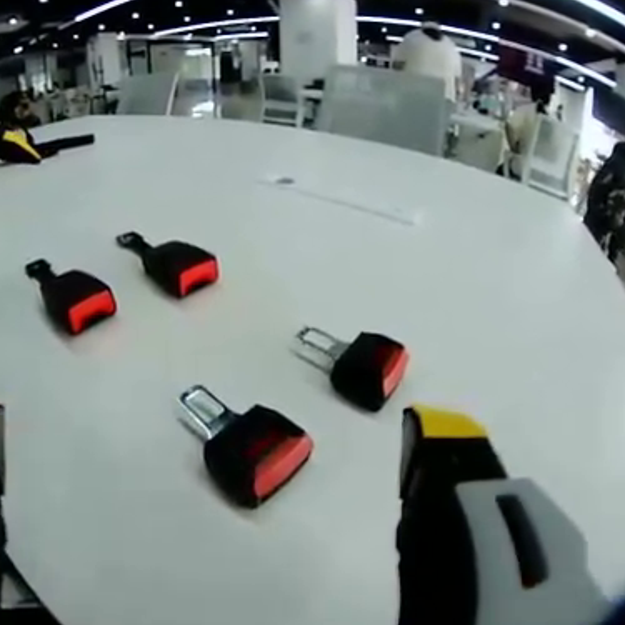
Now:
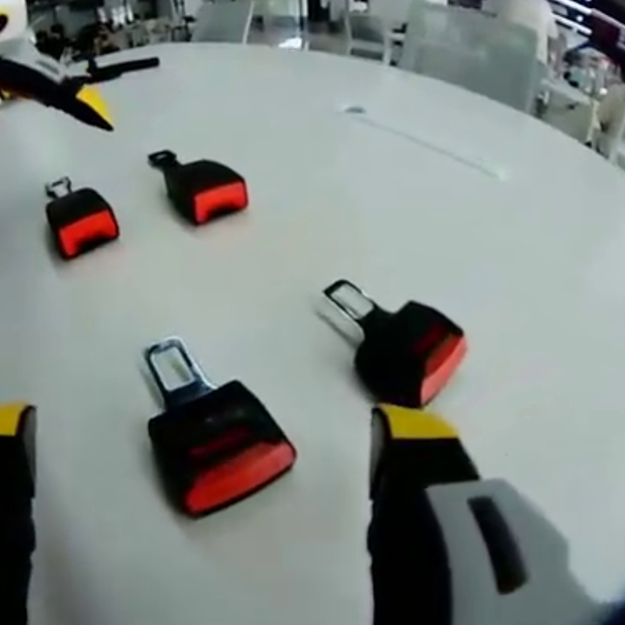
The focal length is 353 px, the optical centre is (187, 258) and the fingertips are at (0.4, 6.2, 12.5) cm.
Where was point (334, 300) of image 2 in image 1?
[305, 342]
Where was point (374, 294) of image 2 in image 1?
[332, 332]
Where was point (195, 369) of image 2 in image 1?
[222, 402]
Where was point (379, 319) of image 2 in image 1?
[341, 349]
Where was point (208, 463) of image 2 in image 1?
[258, 460]
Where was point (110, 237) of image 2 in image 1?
[108, 313]
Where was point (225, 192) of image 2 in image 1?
[202, 269]
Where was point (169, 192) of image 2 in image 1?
[147, 271]
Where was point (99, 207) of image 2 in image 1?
[98, 287]
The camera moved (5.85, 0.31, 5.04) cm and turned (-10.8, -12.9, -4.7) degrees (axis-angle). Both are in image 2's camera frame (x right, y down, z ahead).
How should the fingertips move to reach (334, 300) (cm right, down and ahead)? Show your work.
Match in image 1: (305, 342)
Lens distortion: small
With the camera's turn undone = (305, 342) rotated by (10.8, 12.9, 4.7) degrees = (391, 292)
Disparity in x = 391 - 334 = 57 px
Pixels from centre = 391 - 187 = 204 px
Depth = (focal length * move right - pixels from centre * move ahead) / disparity = (353 * 5.85 - 204 * 5.04) / 57 = (2065.05 - 1028.16) / 57 = 1036.89 / 57 = 18.2 cm
Right of the camera ~ 8.1 cm
Down from the camera ~ 2.4 cm
From the fingertips = (right, down, depth) - fingertips = (8.1, 2.4, 18.2) - (0.4, 6.2, 12.5) = (7.7, -3.8, 5.7) cm
Between the fingers? no
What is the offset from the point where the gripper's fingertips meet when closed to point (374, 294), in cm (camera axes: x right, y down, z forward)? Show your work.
Match in image 1: (332, 332)
Lens distortion: too large to triangulate
Estimated depth ~ 19.9 cm
Right of the camera ~ 11.7 cm
Down from the camera ~ 2.3 cm
From the fingertips = (right, down, depth) - fingertips = (11.7, 2.3, 19.9) - (0.4, 6.2, 12.5) = (11.3, -3.9, 7.4) cm
Between the fingers? no
